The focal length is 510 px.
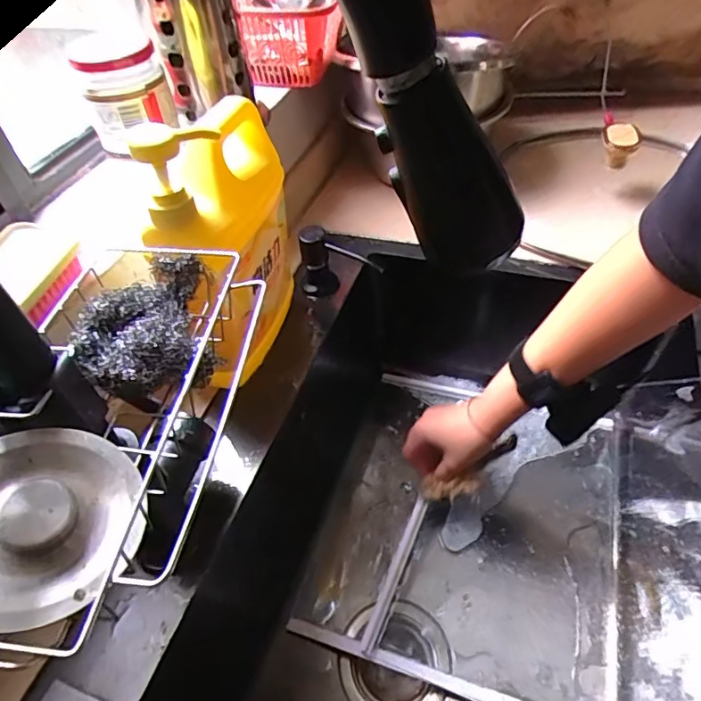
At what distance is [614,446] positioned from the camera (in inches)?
24.14

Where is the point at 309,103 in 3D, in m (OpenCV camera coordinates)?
(-0.054, -0.320, 0.659)

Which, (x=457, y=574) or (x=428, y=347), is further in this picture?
(x=428, y=347)

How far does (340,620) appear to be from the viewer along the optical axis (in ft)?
1.776

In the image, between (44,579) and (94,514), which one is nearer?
(44,579)

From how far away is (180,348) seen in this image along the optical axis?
27.5 cm

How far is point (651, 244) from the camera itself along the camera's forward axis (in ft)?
1.150

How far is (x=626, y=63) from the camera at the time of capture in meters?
0.758

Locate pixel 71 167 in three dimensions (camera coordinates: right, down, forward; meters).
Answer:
(-0.271, -0.178, 0.495)

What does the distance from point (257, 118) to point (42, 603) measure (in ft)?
1.191

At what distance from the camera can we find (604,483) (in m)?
0.601

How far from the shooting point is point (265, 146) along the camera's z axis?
42.7 cm

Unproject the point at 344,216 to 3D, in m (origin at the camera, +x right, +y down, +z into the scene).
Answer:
(-0.007, -0.173, 0.656)

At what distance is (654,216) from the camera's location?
34.0 centimetres

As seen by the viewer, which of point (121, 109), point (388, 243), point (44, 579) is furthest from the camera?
point (388, 243)

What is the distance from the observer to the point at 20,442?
232mm

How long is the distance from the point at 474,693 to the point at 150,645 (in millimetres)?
310

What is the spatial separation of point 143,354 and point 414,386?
19.75 inches

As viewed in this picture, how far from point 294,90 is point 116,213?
25.9 centimetres

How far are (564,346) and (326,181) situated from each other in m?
0.437

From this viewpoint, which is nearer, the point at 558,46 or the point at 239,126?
the point at 239,126

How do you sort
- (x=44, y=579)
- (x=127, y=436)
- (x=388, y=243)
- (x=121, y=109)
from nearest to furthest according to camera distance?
(x=44, y=579)
(x=127, y=436)
(x=121, y=109)
(x=388, y=243)

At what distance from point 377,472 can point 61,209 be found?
469 mm
